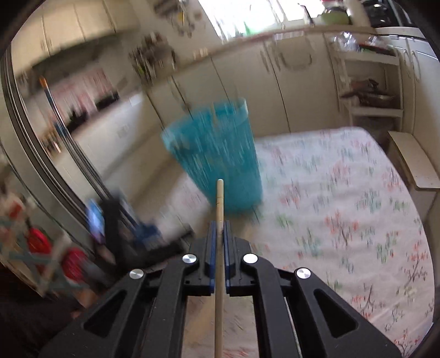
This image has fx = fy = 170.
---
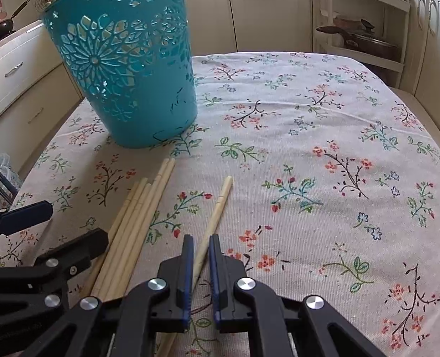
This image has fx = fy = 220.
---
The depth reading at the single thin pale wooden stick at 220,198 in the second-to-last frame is 146 millimeters.
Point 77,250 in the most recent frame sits 98 millimeters from the camera.
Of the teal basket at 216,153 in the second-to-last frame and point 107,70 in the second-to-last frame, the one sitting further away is point 107,70 in the second-to-last frame.
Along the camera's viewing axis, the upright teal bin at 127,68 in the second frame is 135 millimeters out.
